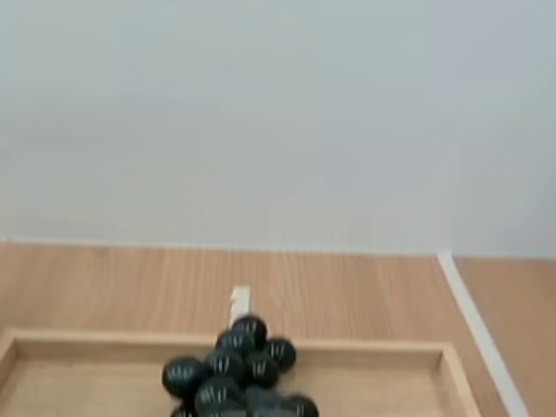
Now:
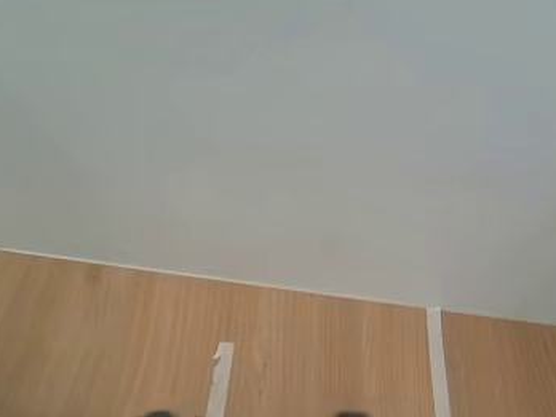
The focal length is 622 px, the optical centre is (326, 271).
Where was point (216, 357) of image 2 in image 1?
[232, 298]
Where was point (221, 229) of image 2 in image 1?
[226, 181]
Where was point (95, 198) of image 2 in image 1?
[103, 160]
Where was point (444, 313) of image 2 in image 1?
[456, 257]
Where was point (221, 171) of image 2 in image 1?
[222, 109]
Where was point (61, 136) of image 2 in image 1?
[73, 87]
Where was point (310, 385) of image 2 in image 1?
[333, 311]
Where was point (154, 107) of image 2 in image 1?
[158, 42]
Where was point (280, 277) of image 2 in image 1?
[288, 237]
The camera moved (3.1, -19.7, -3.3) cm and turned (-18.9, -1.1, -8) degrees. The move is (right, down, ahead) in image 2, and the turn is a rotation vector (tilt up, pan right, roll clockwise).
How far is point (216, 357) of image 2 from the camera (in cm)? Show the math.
Match in image 1: (232, 298)
Lens distortion: small
Without the rotation = (232, 298) rotated by (18.9, 1.1, 8) degrees = (252, 75)
Disparity in y = 75 - 357 = -282 px
Pixels from centre = 75 - 271 = -196 px
Depth = (focal length * move down - pixels from centre * move ahead) / disparity = (622 * (-19.7) - (-196) * (-3.3)) / (-282) = (-12253.4 - 646.8) / (-282) = -12900.2 / (-282) = 45.7 cm
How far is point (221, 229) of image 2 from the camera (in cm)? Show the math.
Match in image 1: (226, 181)
Lens distortion: small
Without the rotation = (226, 181) rotated by (18.9, 1.1, 8) degrees = (258, -61)
Disparity in y = -61 - 229 = -290 px
Pixels from centre = -61 - 271 = -332 px
Depth = (focal length * move down - pixels from centre * move ahead) / disparity = (622 * (-19.7) - (-332) * (-3.3)) / (-290) = (-12253.4 - 1095.6) / (-290) = -13349 / (-290) = 46.0 cm
